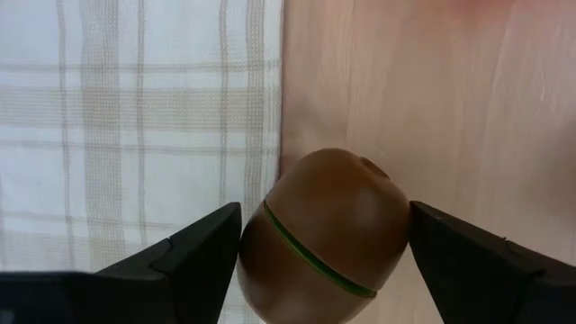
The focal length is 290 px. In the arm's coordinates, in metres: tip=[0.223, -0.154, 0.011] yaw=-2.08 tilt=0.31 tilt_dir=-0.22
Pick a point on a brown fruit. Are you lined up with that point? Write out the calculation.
Brown fruit: at (325, 237)
Going straight down, the gripper lands at: (317, 215)
Offset right in the picture ≈ 0.002 m
Offset up in the picture ≈ 0.000 m
Picture right, in the arm's axes = (cos(yaw), sin(yaw)) = (cos(-2.08), sin(-2.08)) = (-0.487, -0.873)
Picture up, in the arm's axes = (-sin(yaw), cos(yaw)) = (0.873, -0.487)
Move = offset right · picture right + offset up · picture up = 0.002 · (-0.487, -0.873) + 0.000 · (0.873, -0.487) = (-0.001, -0.002) m
New position = tip + move = (0.223, -0.154) + (-0.001, -0.002) = (0.222, -0.156) m
Length of the move = √((-0.001)² + (-0.002)²) = 0.002 m
Lined up (within 0.02 m)? 0.002 < 0.02, so yes
